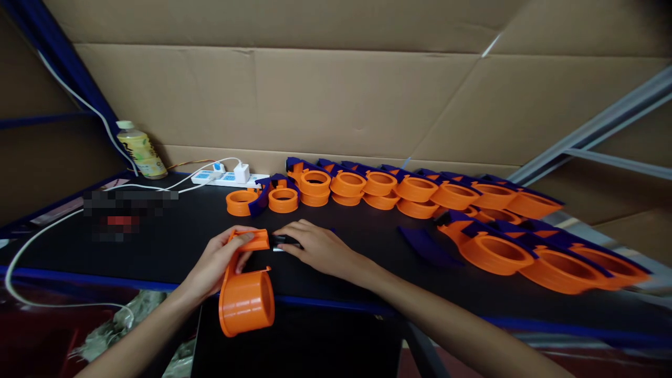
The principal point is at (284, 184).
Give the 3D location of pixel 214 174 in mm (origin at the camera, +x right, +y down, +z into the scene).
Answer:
(-207, -40, 495)

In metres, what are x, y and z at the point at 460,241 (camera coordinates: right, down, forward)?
(0.385, 0.161, 0.367)

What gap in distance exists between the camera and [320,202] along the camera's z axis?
450 millimetres

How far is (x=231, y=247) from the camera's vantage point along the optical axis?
0.235m

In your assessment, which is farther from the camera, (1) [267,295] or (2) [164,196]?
(2) [164,196]

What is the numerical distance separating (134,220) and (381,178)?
561 millimetres

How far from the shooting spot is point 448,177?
1.492ft

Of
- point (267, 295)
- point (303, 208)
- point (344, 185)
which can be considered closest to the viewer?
point (267, 295)

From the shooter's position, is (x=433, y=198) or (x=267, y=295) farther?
(x=433, y=198)

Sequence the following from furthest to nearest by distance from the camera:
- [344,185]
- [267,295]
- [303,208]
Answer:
1. [303,208]
2. [344,185]
3. [267,295]

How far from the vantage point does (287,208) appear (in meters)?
0.424

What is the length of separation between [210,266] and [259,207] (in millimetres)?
202

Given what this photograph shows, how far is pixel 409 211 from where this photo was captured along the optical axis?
0.430 metres

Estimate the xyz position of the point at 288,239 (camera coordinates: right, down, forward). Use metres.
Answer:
(0.006, 0.140, 0.327)

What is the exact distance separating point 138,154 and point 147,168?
0.056 metres

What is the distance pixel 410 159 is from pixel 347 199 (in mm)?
239

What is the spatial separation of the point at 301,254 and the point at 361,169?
34.5cm

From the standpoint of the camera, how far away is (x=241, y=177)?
46.9cm

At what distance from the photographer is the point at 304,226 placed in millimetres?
298

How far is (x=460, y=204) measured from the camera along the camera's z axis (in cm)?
39.1

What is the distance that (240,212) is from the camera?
39.6 centimetres

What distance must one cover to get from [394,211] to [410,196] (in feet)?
0.235
